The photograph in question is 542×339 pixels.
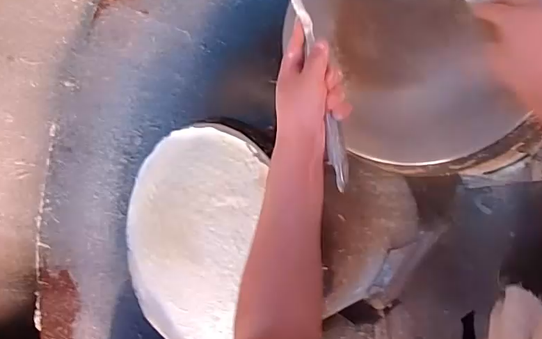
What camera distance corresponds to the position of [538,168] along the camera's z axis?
31.72 inches

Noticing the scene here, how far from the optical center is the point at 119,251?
0.87 metres

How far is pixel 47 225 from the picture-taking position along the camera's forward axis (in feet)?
2.35

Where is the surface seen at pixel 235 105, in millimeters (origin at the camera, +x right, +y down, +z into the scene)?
(-87, -152, 1014)

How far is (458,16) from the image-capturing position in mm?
439

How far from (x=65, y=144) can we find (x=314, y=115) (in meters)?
0.51

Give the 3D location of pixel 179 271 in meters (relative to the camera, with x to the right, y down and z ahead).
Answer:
(-0.151, 0.161, 0.668)

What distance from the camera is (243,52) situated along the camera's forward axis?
36.97 inches

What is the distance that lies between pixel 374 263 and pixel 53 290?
0.63m

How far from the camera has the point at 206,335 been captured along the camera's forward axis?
0.64 metres

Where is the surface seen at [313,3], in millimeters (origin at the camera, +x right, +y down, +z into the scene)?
(52, -229, 557)

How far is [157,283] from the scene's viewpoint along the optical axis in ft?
2.31

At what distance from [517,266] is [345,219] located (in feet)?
2.50

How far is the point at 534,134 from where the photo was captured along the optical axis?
0.41 m

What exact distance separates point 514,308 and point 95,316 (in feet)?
2.68

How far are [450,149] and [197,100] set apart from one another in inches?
23.70

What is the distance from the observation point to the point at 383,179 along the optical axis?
33.30 inches
